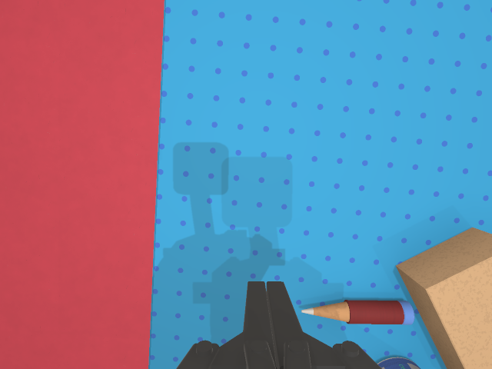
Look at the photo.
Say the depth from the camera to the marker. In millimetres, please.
The marker sits about 241 mm away.
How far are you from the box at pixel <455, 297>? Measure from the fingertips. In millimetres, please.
About 170 mm.
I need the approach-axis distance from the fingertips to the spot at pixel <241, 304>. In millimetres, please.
Still 121 mm.
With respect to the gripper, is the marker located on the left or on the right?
The marker? right.
